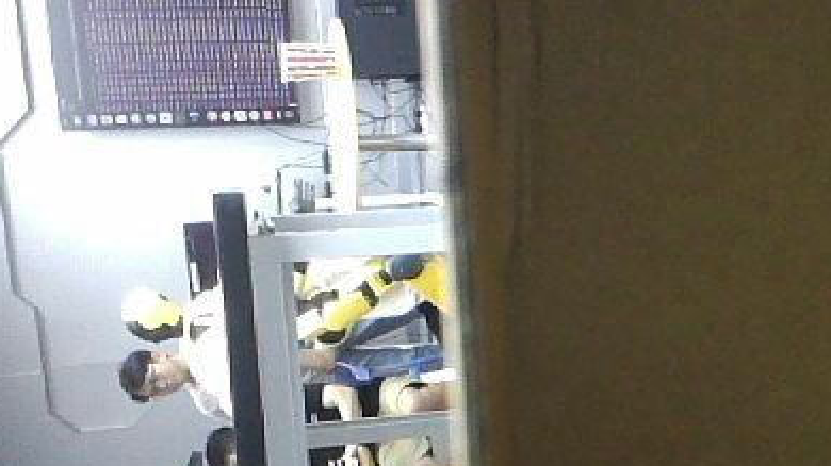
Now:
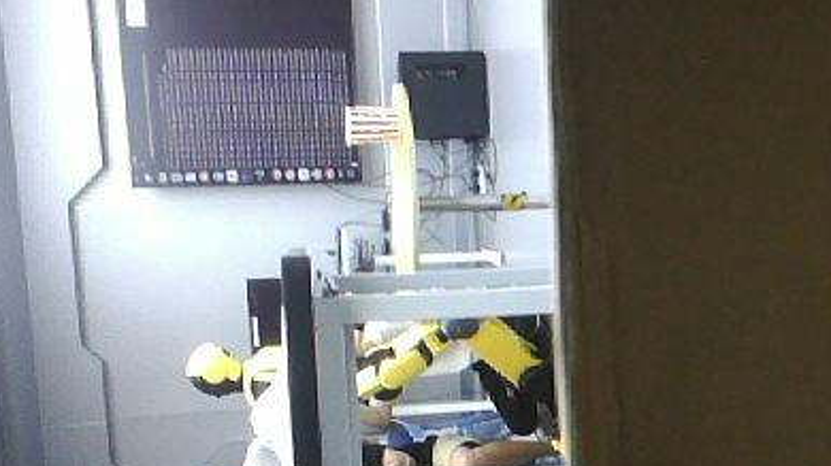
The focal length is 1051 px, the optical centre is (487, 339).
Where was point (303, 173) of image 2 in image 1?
[239, 114]
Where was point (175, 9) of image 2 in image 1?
out of view
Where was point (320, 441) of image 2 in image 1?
[260, 383]
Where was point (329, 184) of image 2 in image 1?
[266, 125]
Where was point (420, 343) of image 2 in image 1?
[364, 285]
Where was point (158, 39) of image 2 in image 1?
out of view
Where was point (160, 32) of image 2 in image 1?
out of view
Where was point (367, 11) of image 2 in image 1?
out of view
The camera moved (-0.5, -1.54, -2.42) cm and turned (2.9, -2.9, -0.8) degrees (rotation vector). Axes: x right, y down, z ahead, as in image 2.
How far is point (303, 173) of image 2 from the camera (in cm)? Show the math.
In image 1: (239, 114)
Lens distortion: small
Without the rotation = (239, 114) rotated by (-2.9, 2.9, 0.8) degrees = (299, 168)
Parallax in y = 168 − 173 = -5 px, too small to triangulate
Estimated depth ≈ 498.8 cm
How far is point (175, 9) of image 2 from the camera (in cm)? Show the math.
In image 1: out of view, so can't triangulate
Estimated depth ≈ 476.5 cm
